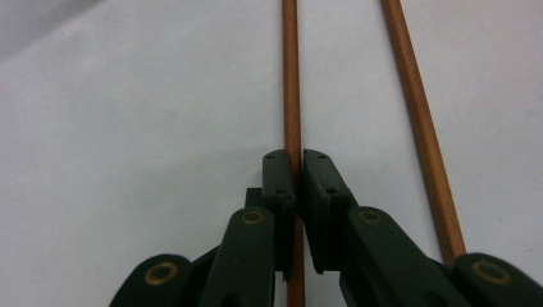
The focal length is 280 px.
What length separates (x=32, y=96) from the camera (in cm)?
10.9

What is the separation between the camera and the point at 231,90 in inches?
4.41

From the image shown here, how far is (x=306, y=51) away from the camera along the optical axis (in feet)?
0.371

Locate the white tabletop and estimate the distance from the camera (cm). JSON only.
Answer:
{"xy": [129, 128], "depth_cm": 11.0}

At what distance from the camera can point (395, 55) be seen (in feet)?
0.376

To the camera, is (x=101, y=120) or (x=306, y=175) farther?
(x=101, y=120)

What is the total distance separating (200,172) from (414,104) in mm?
91

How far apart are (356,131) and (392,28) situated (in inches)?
1.76

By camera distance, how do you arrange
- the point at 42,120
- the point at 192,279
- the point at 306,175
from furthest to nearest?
1. the point at 42,120
2. the point at 306,175
3. the point at 192,279

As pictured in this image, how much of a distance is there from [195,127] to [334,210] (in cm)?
6.6

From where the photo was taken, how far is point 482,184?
11.4cm

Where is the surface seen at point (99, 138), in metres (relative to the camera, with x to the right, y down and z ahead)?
(-0.068, -0.006, 0.110)

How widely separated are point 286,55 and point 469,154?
0.086m

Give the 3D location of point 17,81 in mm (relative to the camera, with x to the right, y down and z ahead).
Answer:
(-100, -29, 109)

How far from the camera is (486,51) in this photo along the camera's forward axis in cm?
11.5

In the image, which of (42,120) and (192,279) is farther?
(42,120)

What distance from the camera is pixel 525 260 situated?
0.115 m

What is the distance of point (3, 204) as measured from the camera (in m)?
0.108
